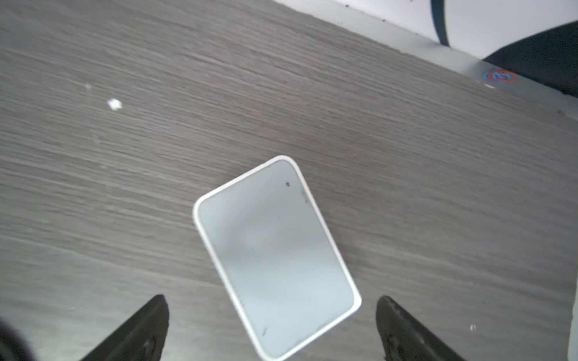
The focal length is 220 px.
- What is the distance between the camera and the spot at pixel (217,181)?
- About 5.8 inches from the camera.
- The spot at pixel (223,6) closer than 9.4 inches to the lens? Write 1 for yes and 0 for no.
- 1
- Tell me the distance from the viewpoint to the spot at pixel (253,89).
- Estimated at 6.3 inches.
- Depth to the spot at pixel (109,268), please.
- Looks like 5.1 inches.
- What distance is there between the spot at pixel (253,89) and the spot at pixel (163,200)?
- Around 3.8 inches.
- Which would the camera see as farther away: the spot at pixel (163,200) or the spot at pixel (518,135)?
- It's the spot at pixel (518,135).
- how far away is the spot at pixel (325,314) from the camera in this shot
- Roughly 5.3 inches.
